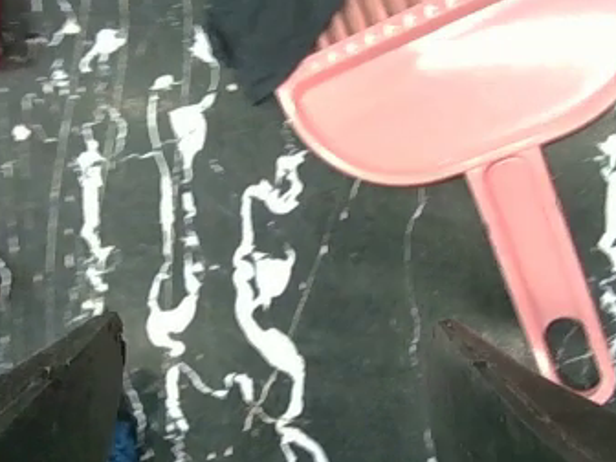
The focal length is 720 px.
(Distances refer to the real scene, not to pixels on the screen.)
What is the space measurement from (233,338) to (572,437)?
0.189 m

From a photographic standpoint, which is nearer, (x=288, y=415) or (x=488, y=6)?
(x=488, y=6)

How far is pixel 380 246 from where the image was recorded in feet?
0.796

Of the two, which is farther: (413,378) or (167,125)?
(167,125)

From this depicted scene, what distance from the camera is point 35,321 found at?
30.1cm

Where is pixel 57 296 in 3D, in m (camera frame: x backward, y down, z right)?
(-0.295, 0.027, -0.104)

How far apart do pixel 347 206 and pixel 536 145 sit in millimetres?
64

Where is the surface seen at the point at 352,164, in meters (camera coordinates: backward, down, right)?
(-0.236, -0.022, 0.014)

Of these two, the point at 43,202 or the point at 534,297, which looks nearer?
the point at 534,297

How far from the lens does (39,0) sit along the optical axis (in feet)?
0.922

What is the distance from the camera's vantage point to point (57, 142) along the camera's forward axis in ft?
0.937

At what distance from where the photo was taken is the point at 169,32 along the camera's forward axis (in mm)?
262

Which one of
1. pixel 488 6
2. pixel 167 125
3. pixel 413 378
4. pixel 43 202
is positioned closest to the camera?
pixel 488 6

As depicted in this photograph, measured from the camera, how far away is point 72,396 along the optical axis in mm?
112

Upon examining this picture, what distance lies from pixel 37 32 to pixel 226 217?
0.361ft

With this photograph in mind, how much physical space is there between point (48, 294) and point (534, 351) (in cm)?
19.3

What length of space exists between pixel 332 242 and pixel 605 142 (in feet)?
0.300

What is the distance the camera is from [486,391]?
0.106 m

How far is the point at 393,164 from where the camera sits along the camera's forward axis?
232mm

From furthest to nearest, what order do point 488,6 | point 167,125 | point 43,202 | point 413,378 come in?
point 43,202 > point 167,125 > point 413,378 > point 488,6

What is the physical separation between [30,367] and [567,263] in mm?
163

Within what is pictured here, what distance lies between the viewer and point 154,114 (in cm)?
26.8

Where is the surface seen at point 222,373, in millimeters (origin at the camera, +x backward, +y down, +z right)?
(-270, 54, -32)
